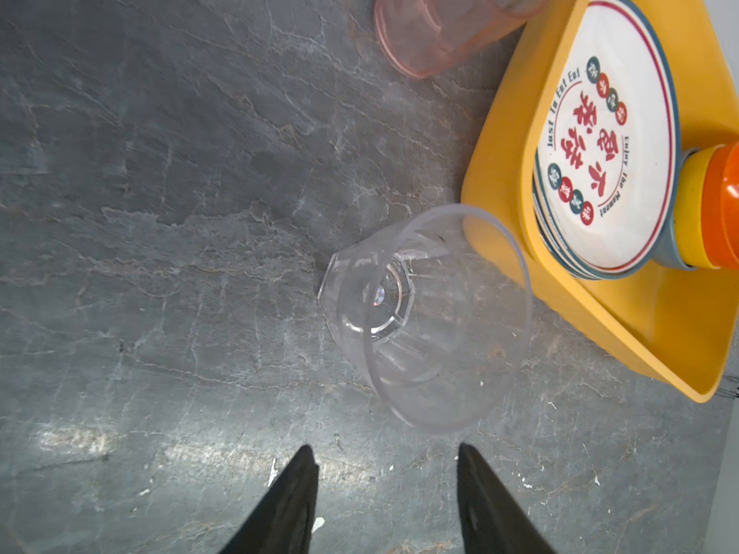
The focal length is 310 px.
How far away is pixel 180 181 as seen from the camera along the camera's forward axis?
156mm

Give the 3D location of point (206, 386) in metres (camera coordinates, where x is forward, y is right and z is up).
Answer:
(0.165, -0.084, -0.053)

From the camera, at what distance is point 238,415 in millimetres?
172

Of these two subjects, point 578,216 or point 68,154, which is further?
point 578,216

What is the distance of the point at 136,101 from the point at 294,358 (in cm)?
13.8

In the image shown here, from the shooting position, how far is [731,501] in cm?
50.4

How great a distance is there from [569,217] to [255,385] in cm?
25.0

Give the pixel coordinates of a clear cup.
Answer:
(427, 317)

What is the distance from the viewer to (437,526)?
0.774ft

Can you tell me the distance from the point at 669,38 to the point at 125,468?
1.526 ft

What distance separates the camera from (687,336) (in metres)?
0.318

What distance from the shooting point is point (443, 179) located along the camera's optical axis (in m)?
0.220

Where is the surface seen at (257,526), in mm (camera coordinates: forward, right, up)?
(64, -23, -47)

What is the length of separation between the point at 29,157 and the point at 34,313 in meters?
0.059

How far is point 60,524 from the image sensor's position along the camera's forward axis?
14.4 cm

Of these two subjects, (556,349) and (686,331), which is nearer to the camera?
(556,349)

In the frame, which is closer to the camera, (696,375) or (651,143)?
(651,143)

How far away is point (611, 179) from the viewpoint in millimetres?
258
